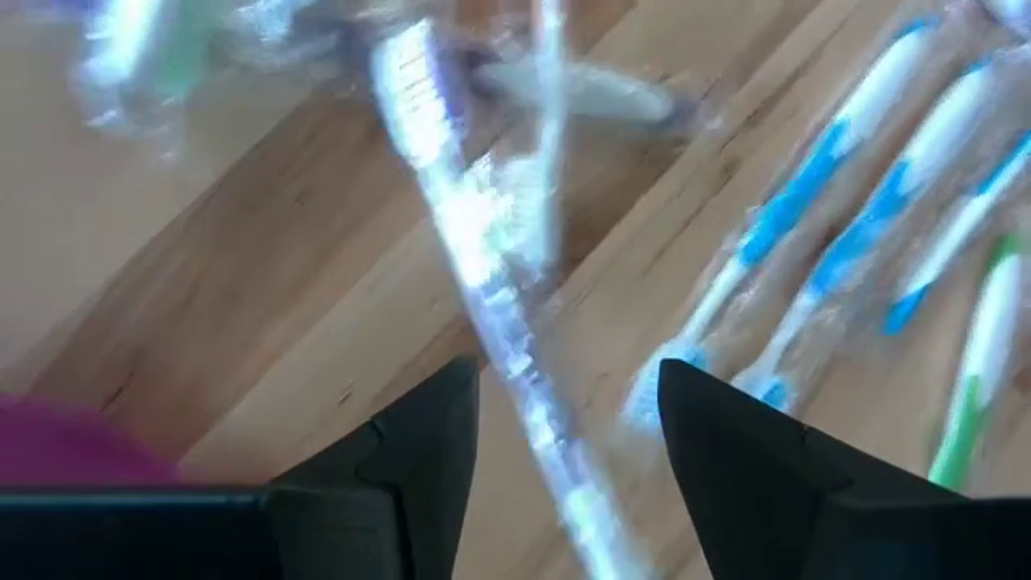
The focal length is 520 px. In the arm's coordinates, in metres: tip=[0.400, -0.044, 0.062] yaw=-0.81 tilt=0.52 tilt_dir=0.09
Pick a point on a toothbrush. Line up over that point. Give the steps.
Toothbrush: pixel (972, 208)
Spot straight below the gripper: (521, 372)
Offset right in the image ≈ 0.173 m
Offset up in the image ≈ 0.054 m
Image right, in the arm's axes = (cos(yaw), sin(yaw)) = (cos(-0.81), sin(-0.81)) = (0.689, -0.724)
Image up, in the arm's axes = (-sin(yaw), cos(yaw)) = (0.724, 0.689)
Move = offset right · image right + offset up · image up = 0.173 · (0.689, -0.724) + 0.054 · (0.724, 0.689) = (0.158, -0.088) m
Goal = tip + move = (0.400, -0.044) + (0.158, -0.088) = (0.558, -0.132) m
Distance to move = √(0.158² + (-0.088)²) = 0.181 m
Already lined up (within 0.02 m)? 0.181 ≥ 0.02, so no
